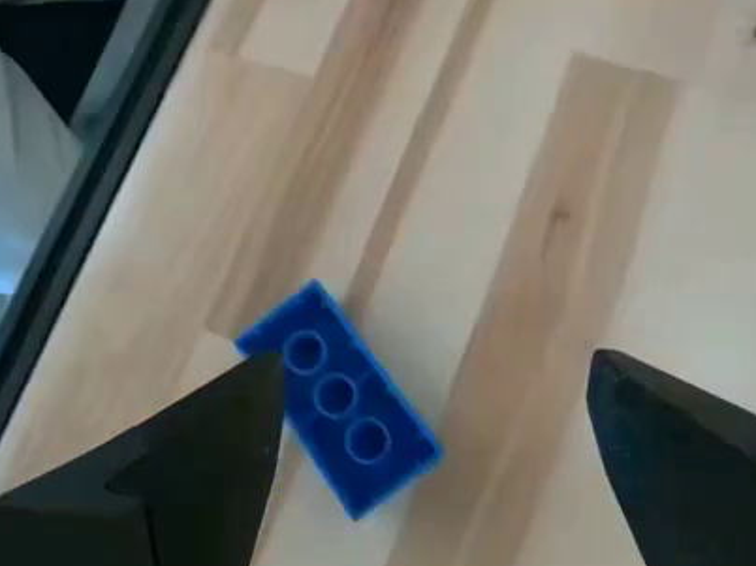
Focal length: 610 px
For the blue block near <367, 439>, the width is 3 cm.
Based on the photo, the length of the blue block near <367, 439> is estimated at 6 cm.
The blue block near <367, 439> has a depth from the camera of 17 cm.
